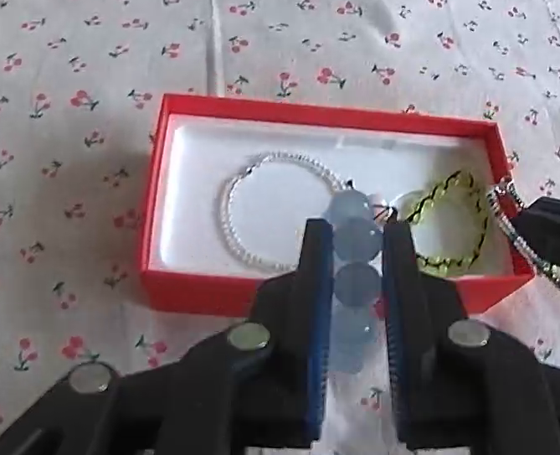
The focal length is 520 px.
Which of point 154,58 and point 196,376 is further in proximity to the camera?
point 154,58

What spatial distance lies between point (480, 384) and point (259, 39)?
296mm

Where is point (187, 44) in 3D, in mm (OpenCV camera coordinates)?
(-63, -117, 320)

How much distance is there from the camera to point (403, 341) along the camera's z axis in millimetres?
83

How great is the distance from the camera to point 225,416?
0.070 m

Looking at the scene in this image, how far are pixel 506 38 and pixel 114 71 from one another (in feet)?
0.984

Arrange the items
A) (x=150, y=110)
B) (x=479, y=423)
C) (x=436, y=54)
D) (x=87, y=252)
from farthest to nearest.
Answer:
(x=436, y=54) → (x=150, y=110) → (x=87, y=252) → (x=479, y=423)

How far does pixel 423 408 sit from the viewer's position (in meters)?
0.073

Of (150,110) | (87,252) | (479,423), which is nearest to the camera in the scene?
(479,423)

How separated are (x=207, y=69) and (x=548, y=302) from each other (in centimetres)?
25.1

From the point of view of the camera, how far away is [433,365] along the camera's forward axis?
0.079 meters

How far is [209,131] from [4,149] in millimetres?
134

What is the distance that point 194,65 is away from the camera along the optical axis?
1.025 ft

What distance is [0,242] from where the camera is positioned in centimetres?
25.2

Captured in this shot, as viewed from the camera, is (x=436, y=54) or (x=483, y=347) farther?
(x=436, y=54)

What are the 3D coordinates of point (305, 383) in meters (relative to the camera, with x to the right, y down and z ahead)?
(0.003, 0.025, 0.079)

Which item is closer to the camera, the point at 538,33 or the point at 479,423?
the point at 479,423

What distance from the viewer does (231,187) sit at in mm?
246

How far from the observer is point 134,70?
306mm

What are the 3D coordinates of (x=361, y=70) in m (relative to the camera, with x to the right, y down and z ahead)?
(0.052, -0.101, 0.318)

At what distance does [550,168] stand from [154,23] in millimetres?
290

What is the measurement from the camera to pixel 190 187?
0.243 m

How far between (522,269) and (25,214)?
0.848ft
